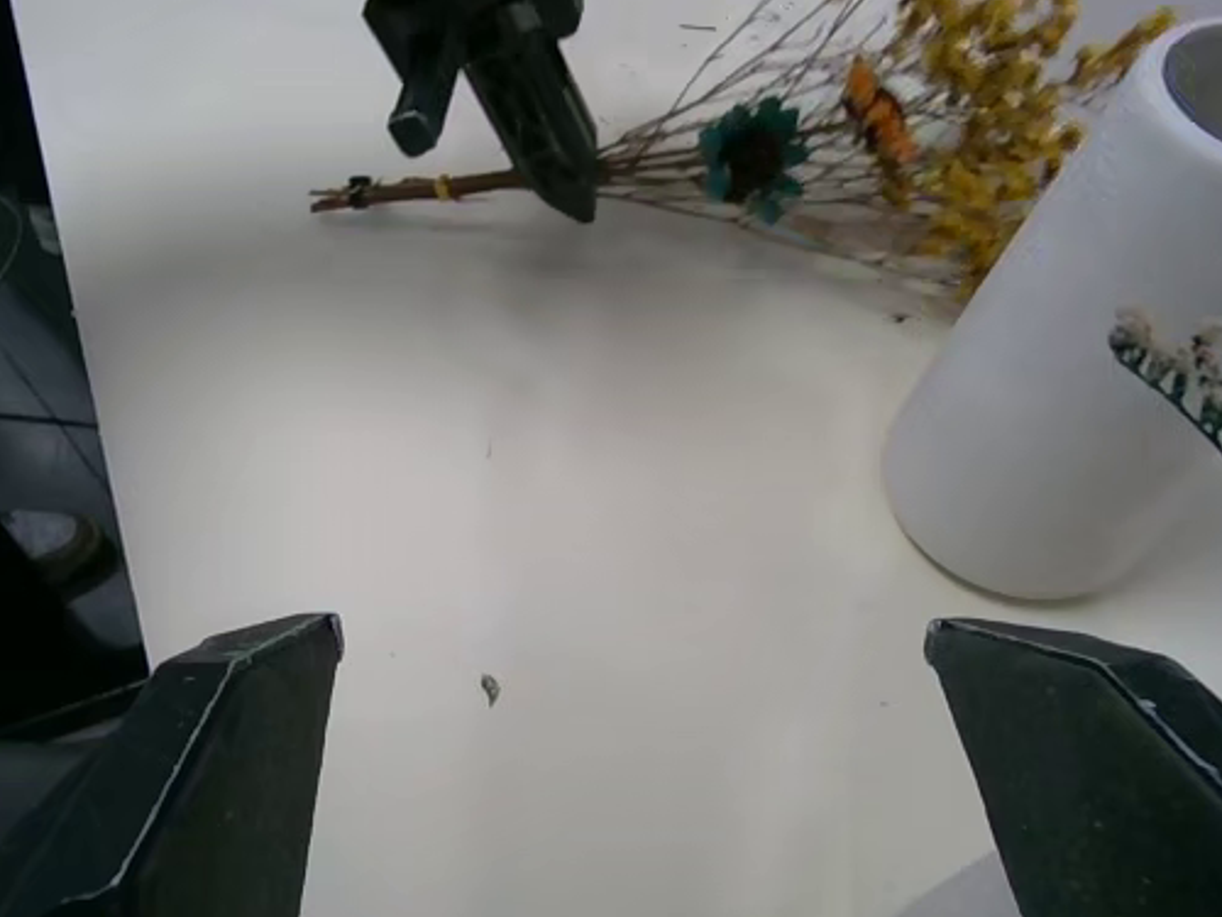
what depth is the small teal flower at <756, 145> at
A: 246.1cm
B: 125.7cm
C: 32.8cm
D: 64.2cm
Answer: C
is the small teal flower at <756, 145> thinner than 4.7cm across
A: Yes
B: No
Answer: A
